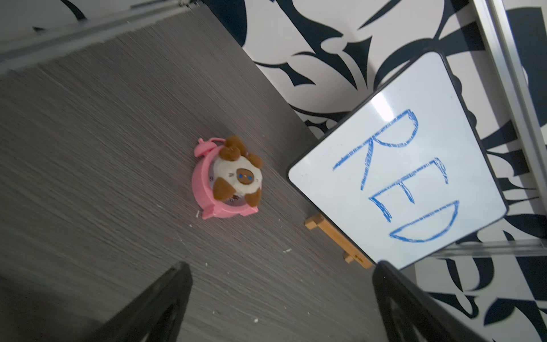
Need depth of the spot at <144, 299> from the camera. 6.9 centimeters.
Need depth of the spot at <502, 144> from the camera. 48.6 centimeters.
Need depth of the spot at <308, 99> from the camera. 56.1 centimeters.
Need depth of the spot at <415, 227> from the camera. 43.1 centimeters.
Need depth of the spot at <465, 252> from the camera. 76.9 centimeters.
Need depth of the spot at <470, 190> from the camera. 39.0 centimeters.
